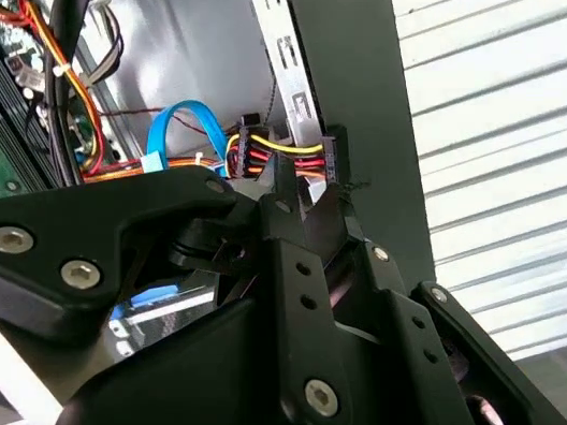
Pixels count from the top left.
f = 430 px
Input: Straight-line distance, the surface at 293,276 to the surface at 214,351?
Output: 2.3 cm
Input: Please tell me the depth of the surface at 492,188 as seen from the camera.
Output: 39.9 cm
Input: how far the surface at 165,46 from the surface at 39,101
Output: 9.8 cm
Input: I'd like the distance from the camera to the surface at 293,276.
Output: 8.8 cm
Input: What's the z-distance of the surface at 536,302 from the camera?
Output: 46.4 cm
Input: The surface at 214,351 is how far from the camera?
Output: 7.3 cm
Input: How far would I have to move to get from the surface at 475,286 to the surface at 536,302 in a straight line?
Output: 7.7 cm
